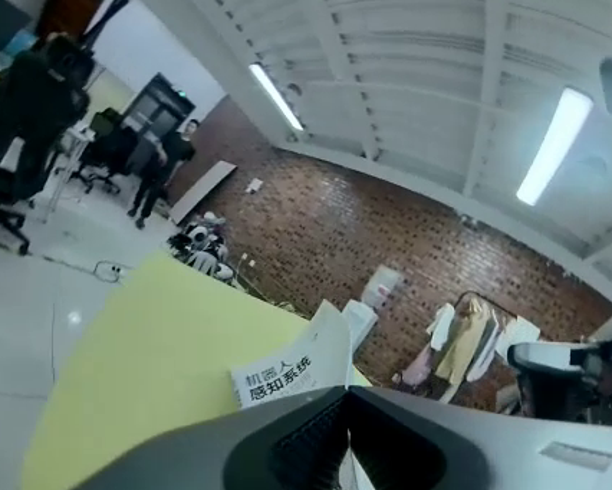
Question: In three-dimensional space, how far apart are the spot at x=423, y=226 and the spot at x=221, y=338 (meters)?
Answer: That's roughly 2.61 meters.

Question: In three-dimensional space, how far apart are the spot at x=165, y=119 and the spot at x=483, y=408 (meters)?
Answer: That's roughly 9.50 meters.

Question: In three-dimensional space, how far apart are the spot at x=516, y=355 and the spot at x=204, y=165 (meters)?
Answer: That's roughly 6.64 meters.

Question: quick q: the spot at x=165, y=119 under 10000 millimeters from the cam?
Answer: Yep

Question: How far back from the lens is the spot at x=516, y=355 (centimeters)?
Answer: Somewhere near 14 centimeters.

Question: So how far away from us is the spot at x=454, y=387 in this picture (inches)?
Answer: 49 inches, roughly.

